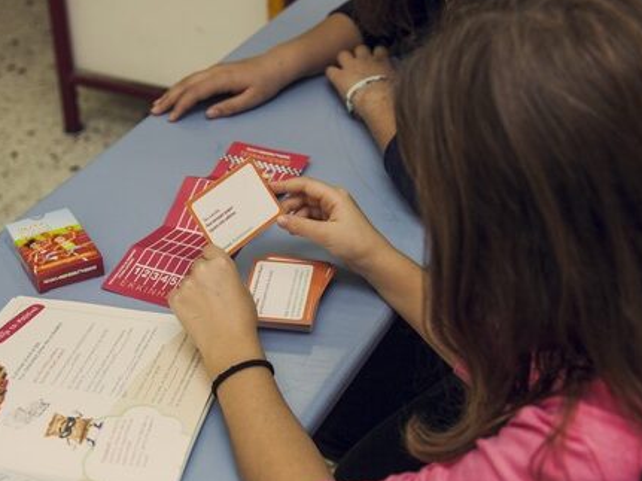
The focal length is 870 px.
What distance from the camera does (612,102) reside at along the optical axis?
602 mm

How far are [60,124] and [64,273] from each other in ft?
5.74

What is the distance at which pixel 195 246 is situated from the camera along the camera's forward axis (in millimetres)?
1020

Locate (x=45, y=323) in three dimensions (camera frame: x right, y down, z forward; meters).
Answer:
(-0.29, 0.09, 0.91)

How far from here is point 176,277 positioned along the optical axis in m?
0.97

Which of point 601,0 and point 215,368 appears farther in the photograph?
point 215,368

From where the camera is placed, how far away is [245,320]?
2.87 feet

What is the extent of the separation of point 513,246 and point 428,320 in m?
0.19

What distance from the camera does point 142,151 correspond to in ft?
3.97

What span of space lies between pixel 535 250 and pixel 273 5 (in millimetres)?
1660

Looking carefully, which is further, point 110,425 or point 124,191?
point 124,191

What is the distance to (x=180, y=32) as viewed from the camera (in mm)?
2342

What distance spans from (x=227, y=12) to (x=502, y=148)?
5.84ft

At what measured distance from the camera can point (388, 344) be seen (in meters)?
1.37

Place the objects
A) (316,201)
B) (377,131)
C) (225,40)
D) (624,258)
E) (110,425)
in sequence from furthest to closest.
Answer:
(225,40) > (377,131) > (316,201) > (110,425) > (624,258)

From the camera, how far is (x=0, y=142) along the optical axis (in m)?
2.50

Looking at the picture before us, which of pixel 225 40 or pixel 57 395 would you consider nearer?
pixel 57 395

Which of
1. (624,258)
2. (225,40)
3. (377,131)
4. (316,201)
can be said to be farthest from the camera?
(225,40)

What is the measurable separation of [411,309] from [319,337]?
113 mm

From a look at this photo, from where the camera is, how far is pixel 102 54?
2436 mm

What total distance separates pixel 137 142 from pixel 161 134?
4 centimetres

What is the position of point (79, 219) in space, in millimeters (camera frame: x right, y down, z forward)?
(-303, -26, 1073)

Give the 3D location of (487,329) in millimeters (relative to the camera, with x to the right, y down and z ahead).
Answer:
(131, 71, 691)
